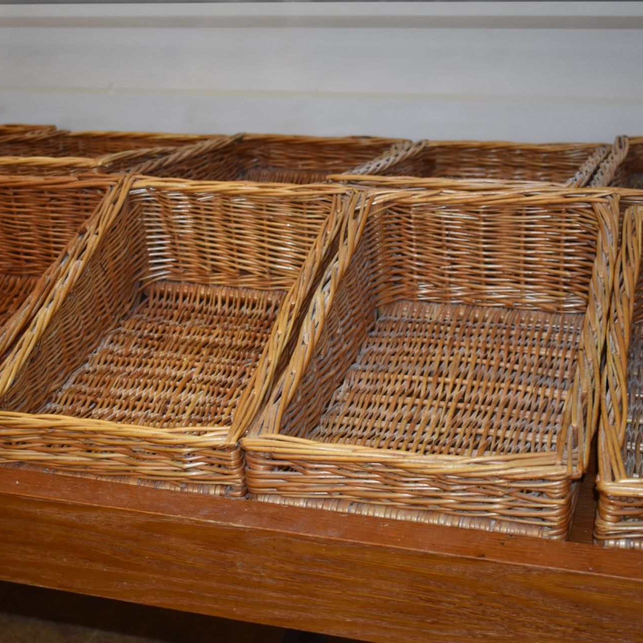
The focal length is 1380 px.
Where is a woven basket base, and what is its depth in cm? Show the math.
Location: (433, 517)
Opposite edges: (248, 497), (566, 525)
Size in pixels = sqrt((566 - 248)**2 + (525 - 497)**2) = 319 px
Real size ~ 30.0 cm
Depth = focal length * real size / size in pixels = 1380 * 30.0 / 319 = 129.8 cm
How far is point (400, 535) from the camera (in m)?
1.281
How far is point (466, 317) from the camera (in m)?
1.645
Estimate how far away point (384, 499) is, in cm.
131.8
